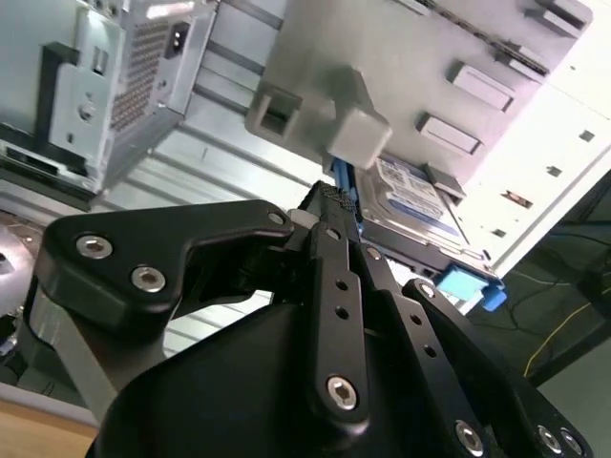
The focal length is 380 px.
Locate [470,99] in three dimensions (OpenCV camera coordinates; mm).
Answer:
(143, -109, 324)

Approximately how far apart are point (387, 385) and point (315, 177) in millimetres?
311

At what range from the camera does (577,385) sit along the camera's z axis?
1.564 metres

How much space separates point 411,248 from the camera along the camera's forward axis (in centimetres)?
23.2

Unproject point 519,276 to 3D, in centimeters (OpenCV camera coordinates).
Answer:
(82.0, 19.0, 142.7)

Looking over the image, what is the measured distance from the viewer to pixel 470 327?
0.111 metres

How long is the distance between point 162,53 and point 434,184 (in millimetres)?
238

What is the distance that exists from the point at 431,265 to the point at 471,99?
17.1 cm

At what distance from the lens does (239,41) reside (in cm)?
31.6

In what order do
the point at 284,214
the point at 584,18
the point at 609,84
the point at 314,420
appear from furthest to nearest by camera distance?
the point at 609,84 > the point at 584,18 > the point at 284,214 > the point at 314,420

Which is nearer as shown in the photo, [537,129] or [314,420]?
[314,420]

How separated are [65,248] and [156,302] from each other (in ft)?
0.067

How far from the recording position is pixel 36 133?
0.624ft

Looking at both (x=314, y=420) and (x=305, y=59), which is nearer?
(x=314, y=420)

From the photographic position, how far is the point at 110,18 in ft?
0.516

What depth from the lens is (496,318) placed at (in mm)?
1547

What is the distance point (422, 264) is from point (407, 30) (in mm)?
191

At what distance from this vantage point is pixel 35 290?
76mm

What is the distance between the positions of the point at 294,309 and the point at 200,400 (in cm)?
3.6

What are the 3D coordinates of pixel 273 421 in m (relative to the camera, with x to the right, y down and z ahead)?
(-0.005, 0.033, 0.064)

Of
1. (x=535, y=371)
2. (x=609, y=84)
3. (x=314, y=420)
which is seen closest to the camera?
(x=314, y=420)

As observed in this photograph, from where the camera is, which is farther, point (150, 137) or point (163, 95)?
point (163, 95)

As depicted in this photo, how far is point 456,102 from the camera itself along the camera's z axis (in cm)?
32.6
